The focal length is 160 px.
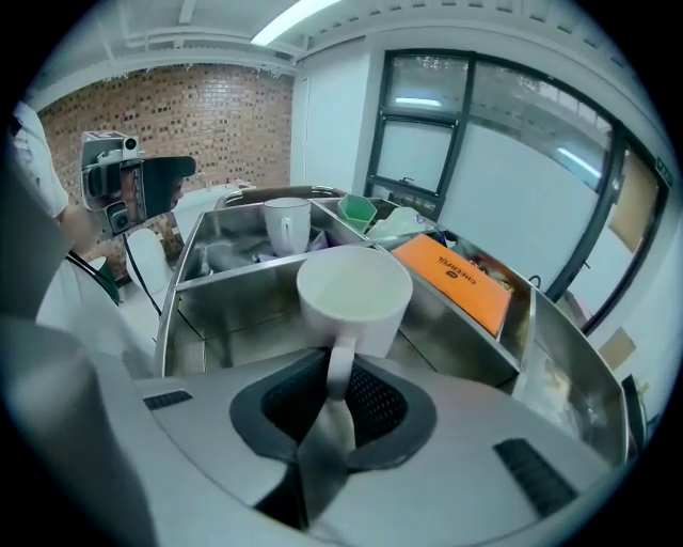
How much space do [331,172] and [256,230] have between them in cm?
199.2

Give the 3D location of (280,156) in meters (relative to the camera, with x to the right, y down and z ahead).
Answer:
(-0.934, -1.754, 2.173)

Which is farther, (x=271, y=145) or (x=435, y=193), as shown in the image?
(x=271, y=145)

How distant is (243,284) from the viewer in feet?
0.482

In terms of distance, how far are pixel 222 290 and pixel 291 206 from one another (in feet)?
0.492

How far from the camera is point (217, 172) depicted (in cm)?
163.4

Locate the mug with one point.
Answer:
[353, 296]

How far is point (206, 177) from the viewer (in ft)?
5.017

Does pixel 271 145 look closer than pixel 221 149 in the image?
No

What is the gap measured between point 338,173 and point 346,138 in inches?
17.27

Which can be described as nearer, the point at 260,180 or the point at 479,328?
the point at 479,328

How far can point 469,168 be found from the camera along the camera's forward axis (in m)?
1.204

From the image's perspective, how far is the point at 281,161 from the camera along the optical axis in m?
2.235

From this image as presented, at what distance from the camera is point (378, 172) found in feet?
6.108

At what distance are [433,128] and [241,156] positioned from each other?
239.1 centimetres

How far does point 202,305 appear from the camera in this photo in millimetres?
129

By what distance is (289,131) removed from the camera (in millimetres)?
2037

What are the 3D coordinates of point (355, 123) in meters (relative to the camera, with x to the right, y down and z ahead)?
(0.186, -1.595, 1.428)
